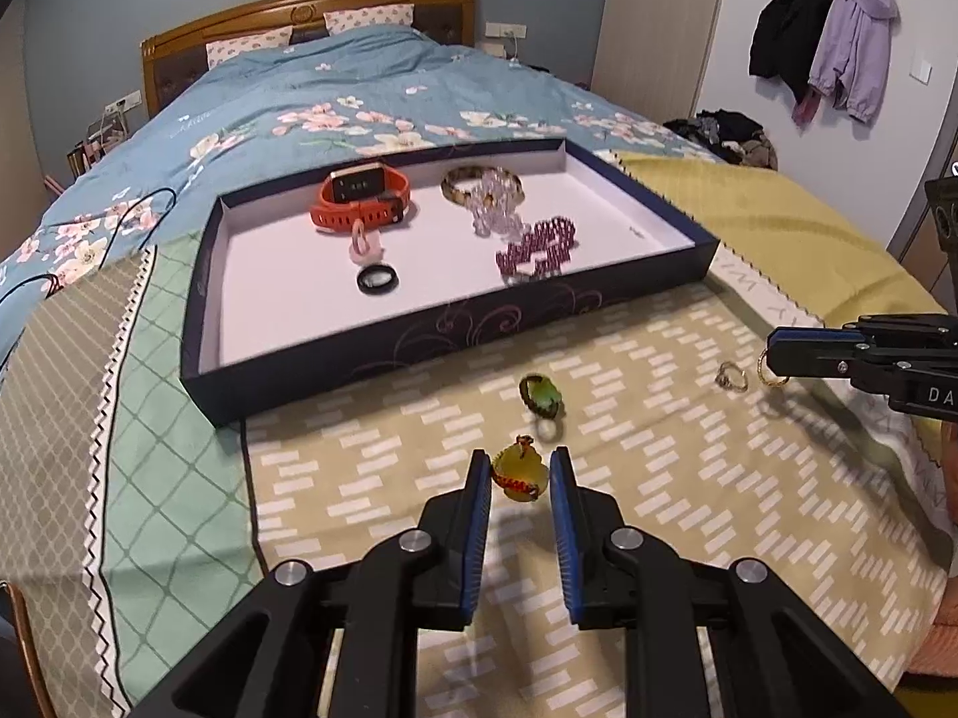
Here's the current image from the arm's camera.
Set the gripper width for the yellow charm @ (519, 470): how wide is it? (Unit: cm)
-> 1.6 centimetres
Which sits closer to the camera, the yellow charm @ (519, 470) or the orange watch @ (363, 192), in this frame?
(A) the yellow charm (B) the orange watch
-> (A) the yellow charm
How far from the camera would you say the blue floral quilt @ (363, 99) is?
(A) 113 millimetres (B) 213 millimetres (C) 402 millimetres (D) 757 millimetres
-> (D) 757 millimetres
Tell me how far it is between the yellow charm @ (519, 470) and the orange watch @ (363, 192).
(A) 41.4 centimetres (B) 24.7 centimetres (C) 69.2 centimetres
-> (B) 24.7 centimetres
